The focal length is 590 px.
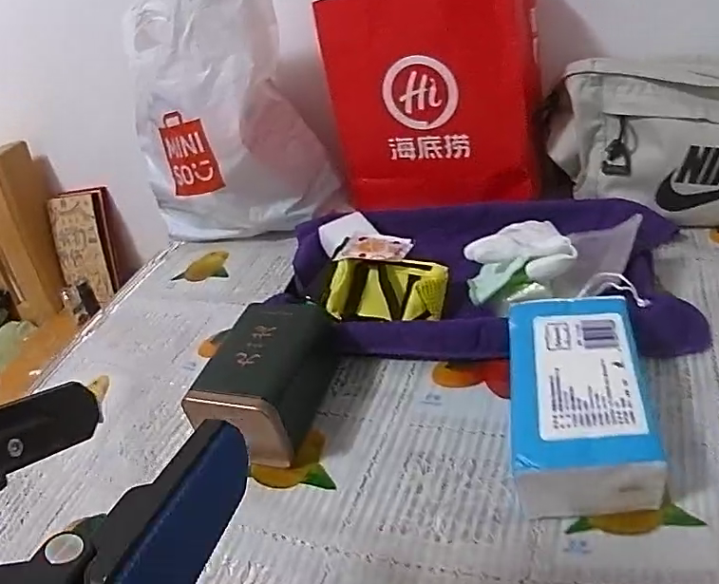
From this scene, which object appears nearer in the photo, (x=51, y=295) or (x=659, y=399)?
(x=659, y=399)

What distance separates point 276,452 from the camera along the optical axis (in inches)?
16.36

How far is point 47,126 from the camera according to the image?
999mm

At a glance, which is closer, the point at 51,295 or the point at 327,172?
the point at 327,172

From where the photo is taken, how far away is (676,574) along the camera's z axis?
10.81 inches

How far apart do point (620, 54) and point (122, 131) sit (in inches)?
31.59

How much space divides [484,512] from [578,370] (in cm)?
11.1

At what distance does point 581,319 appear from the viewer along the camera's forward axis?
0.394 meters

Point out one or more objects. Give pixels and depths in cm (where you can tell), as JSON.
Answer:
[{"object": "blue tissue pack", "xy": [584, 393], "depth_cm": 34.0}, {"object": "purple towel", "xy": [575, 222]}, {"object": "dark green box", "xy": [266, 374], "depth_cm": 42.1}, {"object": "yellow-black pouch", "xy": [385, 289], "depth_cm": 52.8}]

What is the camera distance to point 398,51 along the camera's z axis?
59.7 centimetres

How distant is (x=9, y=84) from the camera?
98.0 cm

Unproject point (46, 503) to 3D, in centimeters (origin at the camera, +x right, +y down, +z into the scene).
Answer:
(-28.1, 18.1, 43.3)

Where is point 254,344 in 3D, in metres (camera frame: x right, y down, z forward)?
(-0.083, 0.041, 0.454)

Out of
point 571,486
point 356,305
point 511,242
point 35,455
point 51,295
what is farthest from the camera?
point 51,295

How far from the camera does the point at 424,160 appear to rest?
66.1 cm

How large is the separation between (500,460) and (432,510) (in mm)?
63

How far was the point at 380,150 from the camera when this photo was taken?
676 mm

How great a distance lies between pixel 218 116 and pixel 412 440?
417mm
